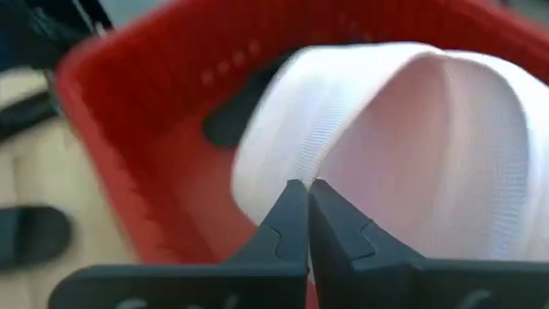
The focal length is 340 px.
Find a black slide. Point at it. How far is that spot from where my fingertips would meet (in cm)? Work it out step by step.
Where the fingertips would meet: pixel (308, 191), depth: about 10.9 cm
Black slide: pixel (7, 239), depth: about 45.8 cm
Forward = object depth - fingertip depth = 45.8 - 10.9 = 34.9 cm
Right of the fingertips: about -38.3 cm
Down from the fingertips: about 12.7 cm
Total distance = sqrt(forward^2 + right^2 + down^2) = sqrt(34.9^2 + (-38.3)^2 + 12.7^2) = 53.3 cm
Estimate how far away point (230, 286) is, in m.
0.035
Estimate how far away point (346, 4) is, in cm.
55.8
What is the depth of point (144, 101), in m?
0.517
